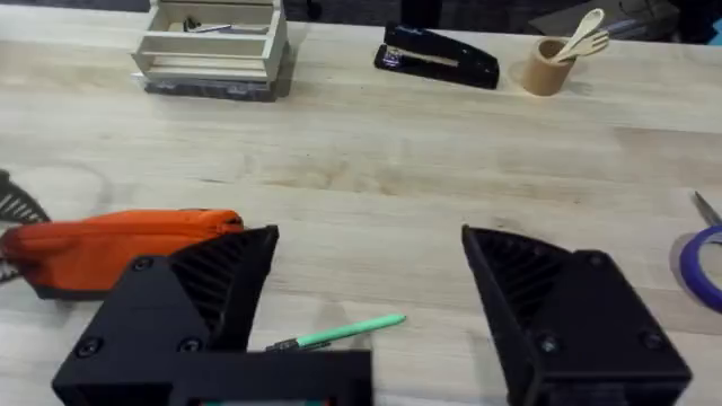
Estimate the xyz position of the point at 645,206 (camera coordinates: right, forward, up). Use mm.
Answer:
(343, 506, -12)

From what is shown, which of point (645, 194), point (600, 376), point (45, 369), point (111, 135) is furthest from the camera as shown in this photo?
point (111, 135)

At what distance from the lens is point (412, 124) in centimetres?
57.4

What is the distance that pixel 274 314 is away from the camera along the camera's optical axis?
1.469 feet

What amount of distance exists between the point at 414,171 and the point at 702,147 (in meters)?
0.388

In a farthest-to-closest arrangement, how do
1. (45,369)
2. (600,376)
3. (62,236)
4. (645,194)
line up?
(645,194)
(45,369)
(62,236)
(600,376)

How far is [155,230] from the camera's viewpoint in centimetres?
39.5

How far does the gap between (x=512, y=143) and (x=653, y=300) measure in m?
0.243

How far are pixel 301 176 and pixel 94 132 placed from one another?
0.304m

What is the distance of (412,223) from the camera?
498 mm

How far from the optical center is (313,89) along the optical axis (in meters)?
0.610

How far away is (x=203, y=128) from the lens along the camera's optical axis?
575 millimetres

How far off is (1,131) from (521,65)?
2.477 feet

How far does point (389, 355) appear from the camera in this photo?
424 millimetres

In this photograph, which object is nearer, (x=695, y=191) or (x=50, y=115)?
(x=695, y=191)

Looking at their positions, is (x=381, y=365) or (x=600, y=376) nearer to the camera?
(x=600, y=376)

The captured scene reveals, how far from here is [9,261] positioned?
40.5 centimetres

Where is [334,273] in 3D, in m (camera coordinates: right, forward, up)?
(-0.036, 0.469, -0.087)

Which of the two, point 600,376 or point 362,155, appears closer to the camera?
point 600,376

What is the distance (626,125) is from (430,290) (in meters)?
0.369

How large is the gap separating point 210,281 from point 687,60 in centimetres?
76.9

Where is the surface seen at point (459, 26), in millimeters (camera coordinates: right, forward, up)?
(380, 1678, 694)

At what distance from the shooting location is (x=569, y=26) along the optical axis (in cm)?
137.8
